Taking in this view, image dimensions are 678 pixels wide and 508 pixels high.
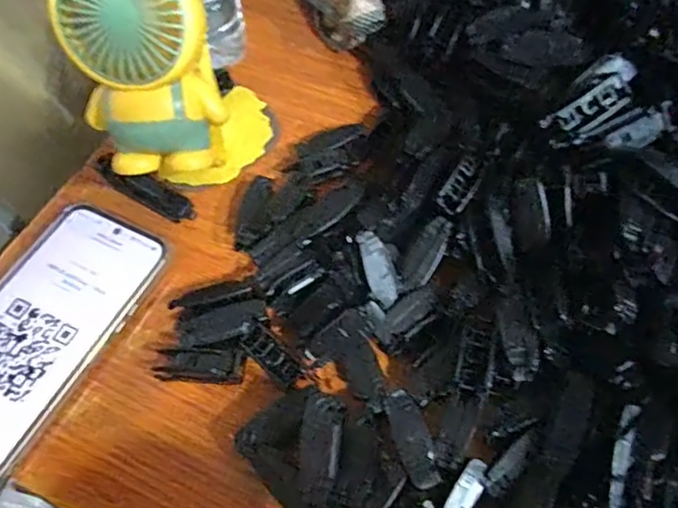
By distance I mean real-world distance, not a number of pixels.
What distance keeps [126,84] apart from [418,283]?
0.582ft

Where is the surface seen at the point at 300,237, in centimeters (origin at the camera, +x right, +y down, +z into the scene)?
(-2.2, -0.9, 32.5)

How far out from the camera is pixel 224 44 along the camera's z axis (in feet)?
1.41

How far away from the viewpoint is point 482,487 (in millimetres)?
250

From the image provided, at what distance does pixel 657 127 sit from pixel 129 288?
0.30m

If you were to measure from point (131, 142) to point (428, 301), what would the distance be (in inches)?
6.87

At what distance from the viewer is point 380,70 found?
393 mm

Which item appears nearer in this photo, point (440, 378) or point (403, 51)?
point (440, 378)

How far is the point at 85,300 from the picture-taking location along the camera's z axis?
32.6 cm

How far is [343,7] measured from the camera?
38.9 centimetres

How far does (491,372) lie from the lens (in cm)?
27.4

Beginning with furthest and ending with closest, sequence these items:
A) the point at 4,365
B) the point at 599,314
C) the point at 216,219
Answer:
the point at 216,219, the point at 4,365, the point at 599,314

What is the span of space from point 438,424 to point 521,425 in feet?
0.13

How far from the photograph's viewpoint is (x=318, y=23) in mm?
441

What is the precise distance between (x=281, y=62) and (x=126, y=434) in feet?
0.93

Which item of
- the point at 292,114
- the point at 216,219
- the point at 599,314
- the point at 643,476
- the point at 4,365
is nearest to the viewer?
the point at 643,476

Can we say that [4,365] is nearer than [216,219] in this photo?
Yes

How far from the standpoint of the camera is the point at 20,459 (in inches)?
11.43

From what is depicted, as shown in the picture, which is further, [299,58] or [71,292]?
[299,58]

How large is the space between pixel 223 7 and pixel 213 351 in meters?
0.24

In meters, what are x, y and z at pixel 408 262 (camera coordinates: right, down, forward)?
(0.039, 0.005, 0.305)

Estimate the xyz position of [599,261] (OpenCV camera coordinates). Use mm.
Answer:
(129, 4, 265)

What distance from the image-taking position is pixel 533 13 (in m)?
0.31
